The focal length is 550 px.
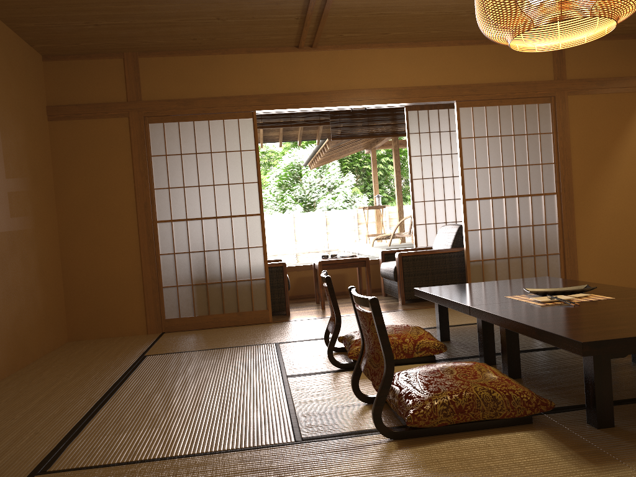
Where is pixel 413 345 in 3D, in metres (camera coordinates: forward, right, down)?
(3.16, 0.55, 0.55)

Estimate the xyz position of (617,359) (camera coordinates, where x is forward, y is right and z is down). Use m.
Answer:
(2.95, 1.60, 0.59)

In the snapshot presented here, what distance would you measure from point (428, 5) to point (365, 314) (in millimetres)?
3114

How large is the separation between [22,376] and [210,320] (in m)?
1.70

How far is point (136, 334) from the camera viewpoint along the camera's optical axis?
4922mm

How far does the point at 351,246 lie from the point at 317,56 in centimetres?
595

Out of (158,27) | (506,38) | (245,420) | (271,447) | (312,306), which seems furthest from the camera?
(312,306)

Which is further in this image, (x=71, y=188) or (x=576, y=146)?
(x=576, y=146)

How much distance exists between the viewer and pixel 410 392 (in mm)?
2195

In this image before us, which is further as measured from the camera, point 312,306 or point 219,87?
point 312,306

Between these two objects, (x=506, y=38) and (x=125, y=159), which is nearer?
(x=506, y=38)

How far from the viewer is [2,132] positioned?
3.87 m

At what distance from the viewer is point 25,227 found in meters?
4.14

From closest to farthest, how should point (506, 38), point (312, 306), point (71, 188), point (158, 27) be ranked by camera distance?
point (506, 38)
point (158, 27)
point (71, 188)
point (312, 306)

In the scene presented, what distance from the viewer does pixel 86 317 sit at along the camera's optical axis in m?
4.87

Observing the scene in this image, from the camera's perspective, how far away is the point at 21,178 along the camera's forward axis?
13.6ft

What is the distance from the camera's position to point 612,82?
17.7 ft

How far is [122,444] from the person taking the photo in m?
2.25

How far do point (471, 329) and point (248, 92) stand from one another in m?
2.83

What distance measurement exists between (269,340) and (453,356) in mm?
1504

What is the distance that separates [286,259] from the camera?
9646 mm

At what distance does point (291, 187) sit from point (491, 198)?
40.9ft

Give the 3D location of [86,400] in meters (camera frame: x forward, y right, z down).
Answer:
(2.93, -1.24, 0.81)
